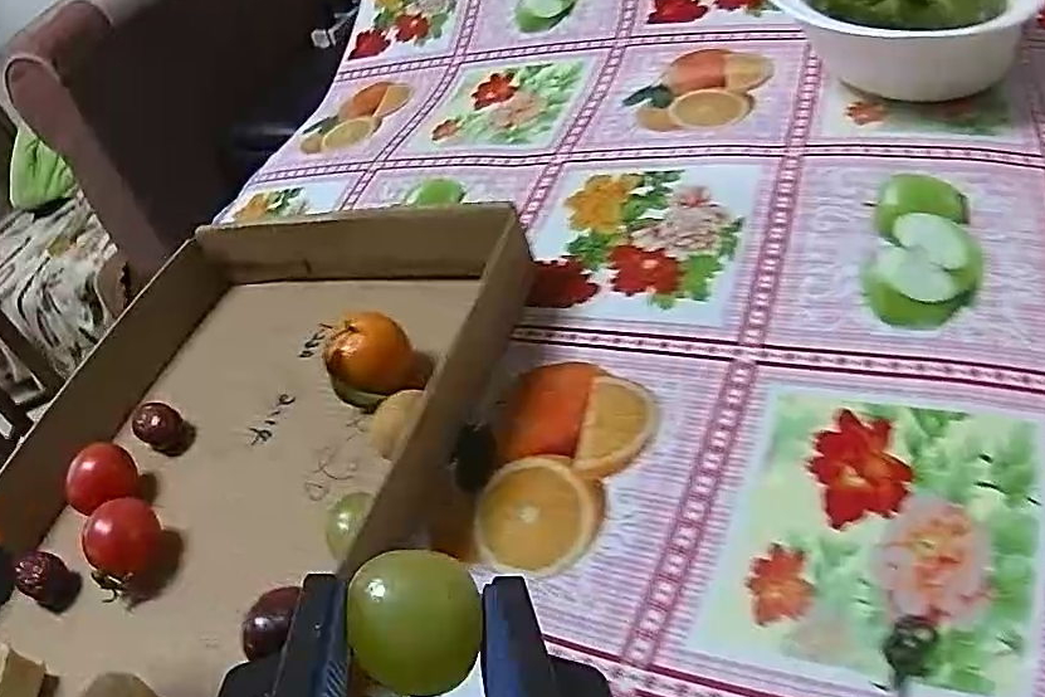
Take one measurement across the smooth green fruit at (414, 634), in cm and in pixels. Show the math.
True size: about 2.3 cm
Opposite edges: (414, 550), (414, 696)
Apparent size = 696 - 550 = 146 px
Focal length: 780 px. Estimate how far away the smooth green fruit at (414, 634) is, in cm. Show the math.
Distance = focal length * true size / apparent size = 780 * 2.3 / 146 = 12.3 cm
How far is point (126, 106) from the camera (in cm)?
128.7
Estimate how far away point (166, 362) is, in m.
0.403
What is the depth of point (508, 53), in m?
0.480
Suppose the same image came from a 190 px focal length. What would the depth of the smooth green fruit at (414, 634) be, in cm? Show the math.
Distance = focal length * true size / apparent size = 190 * 2.3 / 146 = 3.0 cm
